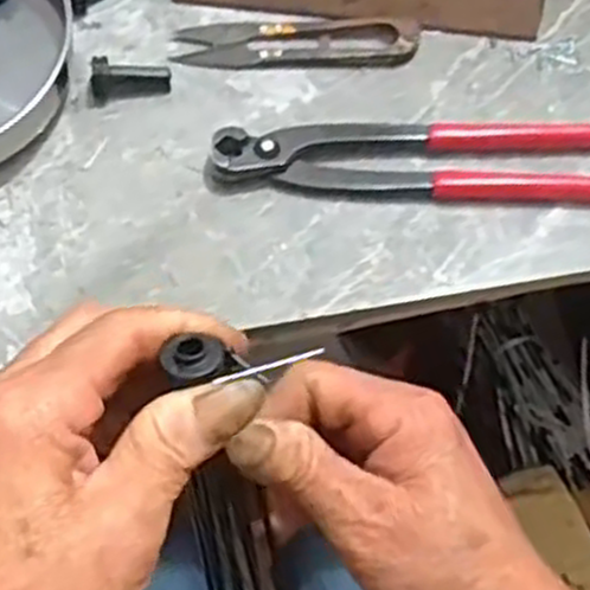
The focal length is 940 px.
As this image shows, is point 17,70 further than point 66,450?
Yes

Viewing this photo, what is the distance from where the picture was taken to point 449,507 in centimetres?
29.6

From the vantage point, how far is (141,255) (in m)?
0.425

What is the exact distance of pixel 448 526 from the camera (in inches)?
11.55

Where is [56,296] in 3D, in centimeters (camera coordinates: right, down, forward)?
(-10.7, 0.1, 41.4)

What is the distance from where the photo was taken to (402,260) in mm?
429

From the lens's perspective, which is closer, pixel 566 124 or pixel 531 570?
pixel 531 570

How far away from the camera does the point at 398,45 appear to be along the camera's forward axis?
1.576ft

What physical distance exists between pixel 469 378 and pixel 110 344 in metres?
1.023

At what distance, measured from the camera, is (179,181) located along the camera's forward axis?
1.460ft

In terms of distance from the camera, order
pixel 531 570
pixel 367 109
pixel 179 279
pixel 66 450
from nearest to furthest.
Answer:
pixel 66 450, pixel 531 570, pixel 179 279, pixel 367 109

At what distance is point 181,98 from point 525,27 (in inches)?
6.77

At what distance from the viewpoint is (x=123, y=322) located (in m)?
0.270

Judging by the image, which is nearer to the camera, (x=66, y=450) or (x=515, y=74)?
(x=66, y=450)

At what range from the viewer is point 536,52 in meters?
0.487

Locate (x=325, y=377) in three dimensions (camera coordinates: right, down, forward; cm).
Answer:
(1.0, 2.8, 31.9)

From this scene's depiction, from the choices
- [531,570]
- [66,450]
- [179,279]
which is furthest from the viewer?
[179,279]

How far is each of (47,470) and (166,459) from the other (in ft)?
0.116

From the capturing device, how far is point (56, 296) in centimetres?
41.4

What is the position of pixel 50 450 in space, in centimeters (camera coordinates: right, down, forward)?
(-6.4, 4.0, 23.7)

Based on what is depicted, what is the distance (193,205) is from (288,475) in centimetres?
17.5

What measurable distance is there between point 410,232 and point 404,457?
0.155m

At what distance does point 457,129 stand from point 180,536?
27.9 cm
